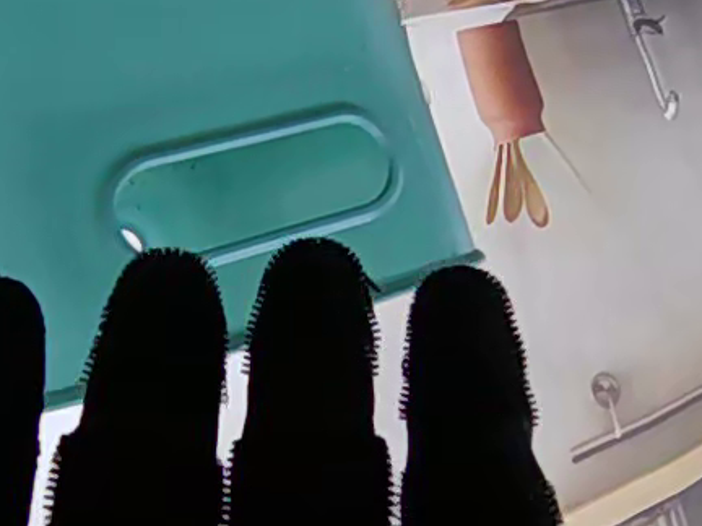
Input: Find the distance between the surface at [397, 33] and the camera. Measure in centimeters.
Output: 27.0 cm.
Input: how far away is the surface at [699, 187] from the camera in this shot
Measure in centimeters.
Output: 89.5 cm.
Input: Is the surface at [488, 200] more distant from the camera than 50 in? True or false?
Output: False.
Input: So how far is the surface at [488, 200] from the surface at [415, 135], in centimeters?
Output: 51.7 cm.
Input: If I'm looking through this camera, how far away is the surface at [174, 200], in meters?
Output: 0.216 m.
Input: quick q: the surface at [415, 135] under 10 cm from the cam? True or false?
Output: False.
